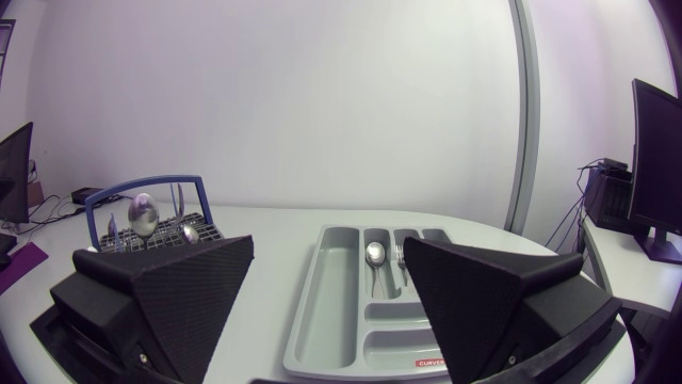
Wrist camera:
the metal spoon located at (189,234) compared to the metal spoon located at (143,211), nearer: the metal spoon located at (143,211)
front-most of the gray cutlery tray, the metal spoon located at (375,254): the gray cutlery tray
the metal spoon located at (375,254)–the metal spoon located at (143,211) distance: 425mm
